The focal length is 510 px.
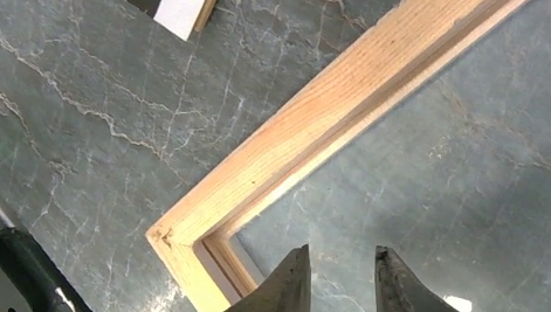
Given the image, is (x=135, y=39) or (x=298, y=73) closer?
(x=298, y=73)

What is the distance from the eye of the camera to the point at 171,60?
206mm

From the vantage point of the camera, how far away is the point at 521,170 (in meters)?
0.149

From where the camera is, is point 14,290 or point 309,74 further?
point 14,290

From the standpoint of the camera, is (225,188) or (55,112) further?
(55,112)

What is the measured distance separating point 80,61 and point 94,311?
11.7 cm

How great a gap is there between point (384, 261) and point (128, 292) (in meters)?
0.152

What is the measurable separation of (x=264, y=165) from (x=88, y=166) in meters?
0.104

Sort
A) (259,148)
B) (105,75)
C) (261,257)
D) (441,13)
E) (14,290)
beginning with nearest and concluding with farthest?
1. (441,13)
2. (259,148)
3. (261,257)
4. (105,75)
5. (14,290)

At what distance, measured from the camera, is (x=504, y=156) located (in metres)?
0.151

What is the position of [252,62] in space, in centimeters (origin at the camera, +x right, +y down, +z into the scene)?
(-0.8, -3.3, 18.9)

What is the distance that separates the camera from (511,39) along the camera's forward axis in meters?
0.146

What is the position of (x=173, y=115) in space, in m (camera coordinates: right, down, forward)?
(-0.039, -0.016, 0.210)

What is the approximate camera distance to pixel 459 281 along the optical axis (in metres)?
0.163

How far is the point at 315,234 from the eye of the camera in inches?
7.36

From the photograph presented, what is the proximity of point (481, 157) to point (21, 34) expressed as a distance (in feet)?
0.663

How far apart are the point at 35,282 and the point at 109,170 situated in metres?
0.081

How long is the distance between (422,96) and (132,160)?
126 mm

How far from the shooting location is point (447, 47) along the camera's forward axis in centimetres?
14.8

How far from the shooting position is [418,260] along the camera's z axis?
0.555ft

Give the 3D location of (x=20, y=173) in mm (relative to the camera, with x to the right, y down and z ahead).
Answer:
(-120, 9, 259)

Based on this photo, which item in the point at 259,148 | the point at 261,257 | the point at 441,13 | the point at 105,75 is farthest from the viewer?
the point at 105,75

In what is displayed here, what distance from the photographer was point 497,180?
15.3cm
